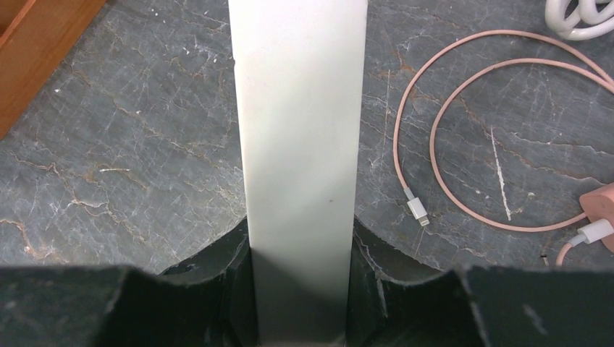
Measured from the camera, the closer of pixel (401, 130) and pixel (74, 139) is pixel (401, 130).
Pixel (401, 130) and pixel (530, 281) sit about 22.2 centimeters from each other.
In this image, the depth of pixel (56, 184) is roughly 30.4 centimeters.
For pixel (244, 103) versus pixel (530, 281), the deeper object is pixel (244, 103).
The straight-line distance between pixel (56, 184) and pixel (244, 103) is 32.3 centimeters.
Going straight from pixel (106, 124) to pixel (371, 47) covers 26.0 centimeters.
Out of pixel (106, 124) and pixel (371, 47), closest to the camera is pixel (371, 47).
